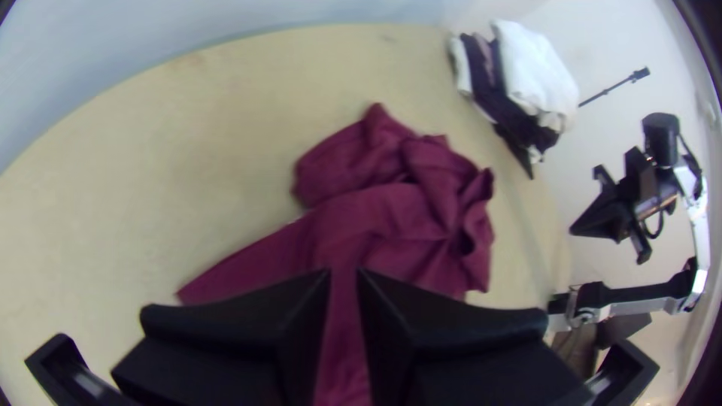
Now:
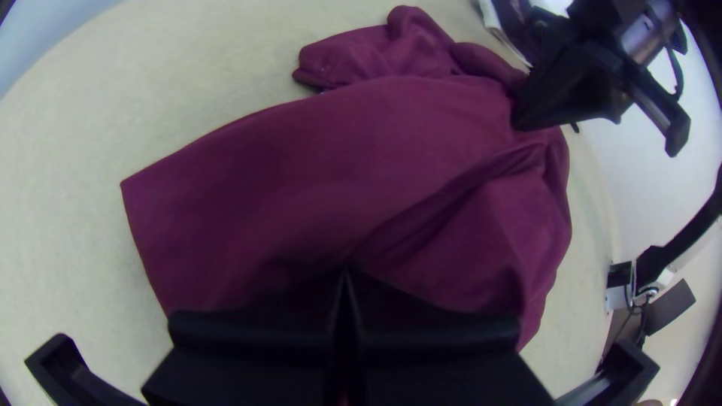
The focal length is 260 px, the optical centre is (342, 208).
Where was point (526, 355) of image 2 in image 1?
hidden
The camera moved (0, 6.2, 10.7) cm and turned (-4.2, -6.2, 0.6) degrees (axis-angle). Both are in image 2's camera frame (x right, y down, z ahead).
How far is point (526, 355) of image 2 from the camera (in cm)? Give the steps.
Same point in image 1: hidden, so can't triangulate
Depth ≈ 12.9 cm
